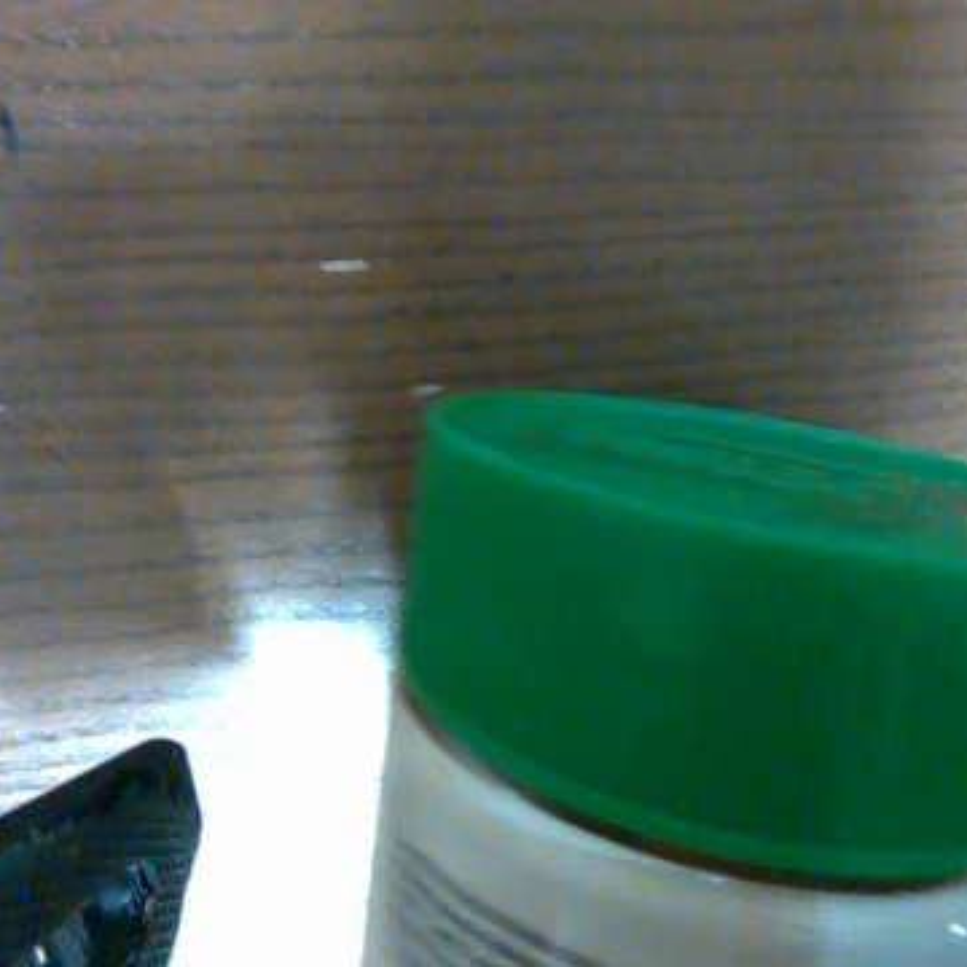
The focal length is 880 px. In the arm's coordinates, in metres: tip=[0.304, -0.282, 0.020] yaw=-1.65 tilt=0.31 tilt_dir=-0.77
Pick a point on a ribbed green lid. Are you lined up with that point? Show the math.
Ribbed green lid: pixel (788, 713)
Where the gripper would land: (597, 793)
Gap right in the image ≈ 0.010 m
Gap up in the image ≈ 0.020 m
Image right, in the arm's axes = (cos(yaw), sin(yaw)) = (cos(-1.65), sin(-1.65)) = (-0.079, -0.997)
Image up, in the arm's axes = (-sin(yaw), cos(yaw)) = (0.997, -0.079)
Move = gap right * image right + gap up * image up = 0.010 * (-0.079, -0.997) + 0.020 * (0.997, -0.079) = (0.019, -0.012) m
Goal = tip + move = (0.304, -0.282) + (0.019, -0.012) = (0.323, -0.294) m
Distance to move = sqrt(0.019^2 + (-0.012)^2) = 0.022 m
Lined up (within 0.02 m)? 0.022 >= 0.02, so no
